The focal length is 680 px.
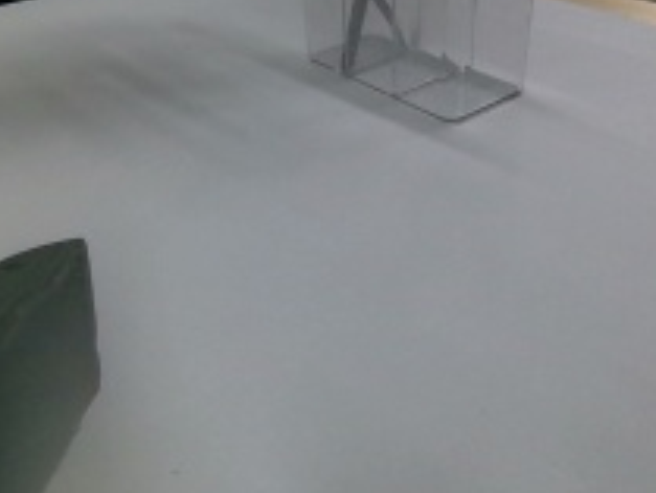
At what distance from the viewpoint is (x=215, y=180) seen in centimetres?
31.5

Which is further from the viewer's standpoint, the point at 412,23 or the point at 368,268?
the point at 412,23

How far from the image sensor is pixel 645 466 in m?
0.182

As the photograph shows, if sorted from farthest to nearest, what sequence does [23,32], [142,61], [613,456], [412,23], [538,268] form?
[23,32] > [142,61] > [412,23] > [538,268] > [613,456]

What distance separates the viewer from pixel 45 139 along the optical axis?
0.361m

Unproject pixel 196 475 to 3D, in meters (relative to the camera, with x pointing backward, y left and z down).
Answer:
(-0.191, 0.036, 0.063)

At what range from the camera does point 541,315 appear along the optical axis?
9.01 inches

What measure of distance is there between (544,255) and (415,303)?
0.178 feet

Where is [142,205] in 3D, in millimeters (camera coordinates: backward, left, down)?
(-304, 82, -18)

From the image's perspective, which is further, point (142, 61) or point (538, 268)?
point (142, 61)

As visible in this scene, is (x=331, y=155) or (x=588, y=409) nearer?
(x=588, y=409)

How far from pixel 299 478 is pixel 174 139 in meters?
0.213

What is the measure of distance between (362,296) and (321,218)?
53 millimetres

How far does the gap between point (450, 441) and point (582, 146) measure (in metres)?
0.180

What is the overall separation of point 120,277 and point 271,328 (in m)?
0.069

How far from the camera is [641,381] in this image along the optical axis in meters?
0.204

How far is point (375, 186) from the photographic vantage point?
30.0 centimetres

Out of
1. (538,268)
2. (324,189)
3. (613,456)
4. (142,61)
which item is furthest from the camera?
(142,61)

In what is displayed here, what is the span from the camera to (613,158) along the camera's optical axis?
304 millimetres

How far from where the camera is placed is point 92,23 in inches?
20.05

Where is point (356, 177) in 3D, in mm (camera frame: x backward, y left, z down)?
(-307, -13, -31)

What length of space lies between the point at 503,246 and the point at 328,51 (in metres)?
0.192

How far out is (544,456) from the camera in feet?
0.612
